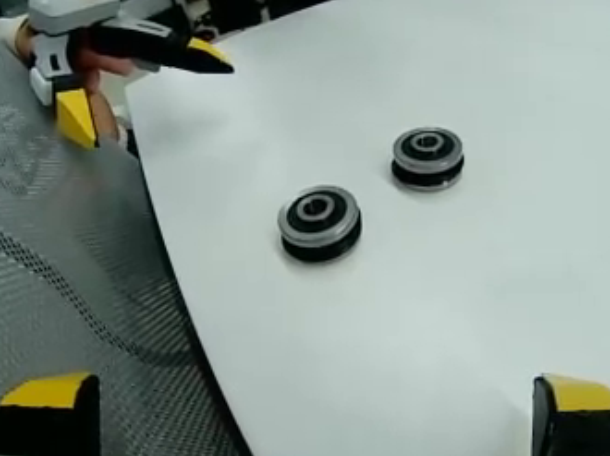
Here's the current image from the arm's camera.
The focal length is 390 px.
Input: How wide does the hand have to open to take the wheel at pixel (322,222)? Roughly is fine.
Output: 4 cm
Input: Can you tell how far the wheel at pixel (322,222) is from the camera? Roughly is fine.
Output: 20 cm
